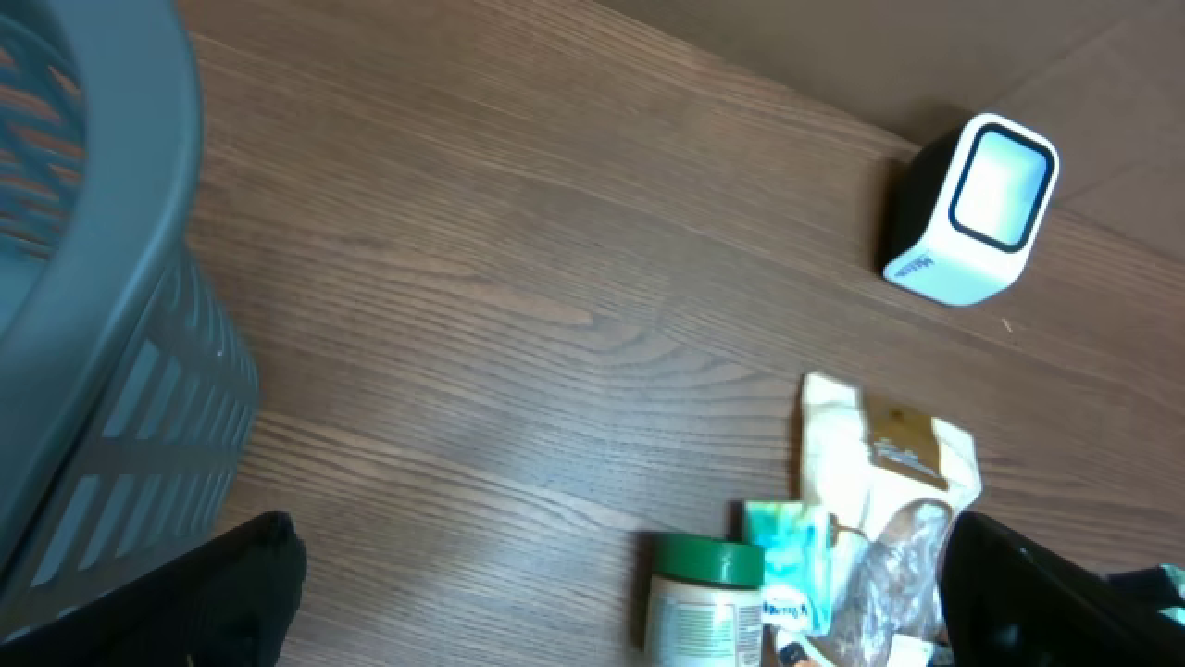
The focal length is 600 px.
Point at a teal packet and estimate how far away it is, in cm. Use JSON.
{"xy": [787, 527], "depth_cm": 39.8}
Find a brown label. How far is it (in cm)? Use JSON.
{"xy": [902, 441], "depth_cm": 44.5}
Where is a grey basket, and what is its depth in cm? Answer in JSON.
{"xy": [87, 373], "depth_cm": 11.6}
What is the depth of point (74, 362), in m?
0.116
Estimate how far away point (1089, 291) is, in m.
0.556
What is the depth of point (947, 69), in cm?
46.8
